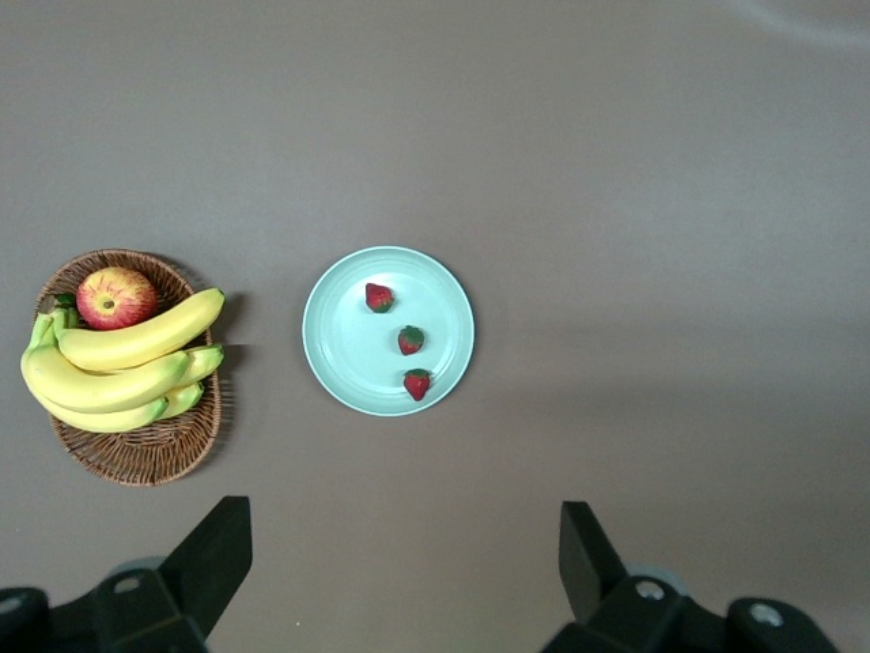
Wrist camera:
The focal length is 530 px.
Advance the TCP 0.7m along its approach direction: would it remain short of the strawberries? Return a boolean.
=> False
The strawberries are on the left or the right of the end effector? Answer in a sentence.
=> To reach the strawberries, the hand has to go left.
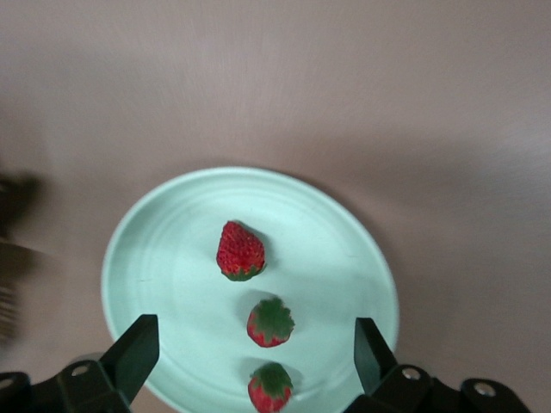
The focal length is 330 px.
Advance the TCP 0.06m along its approach direction: would it remain short of the plate at pixel [164, 259]? Return a boolean.
=> True
The plate at pixel [164, 259] is on the left or the right of the end effector? Answer in a sentence.
=> To reach the plate at pixel [164, 259], the hand has to go left.
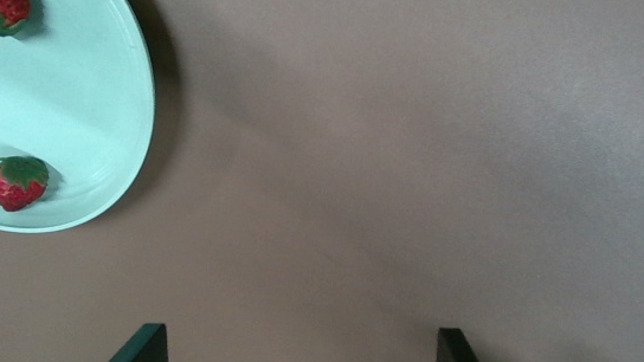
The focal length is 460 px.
Advance the TCP 0.2m along its approach direction: would it remain short of the mint-green plate at pixel [91, 68]? Return a boolean.
=> False
The mint-green plate at pixel [91, 68] is on the left or the right of the end effector? Answer in a sentence.
=> To reach the mint-green plate at pixel [91, 68], the hand has to go left.
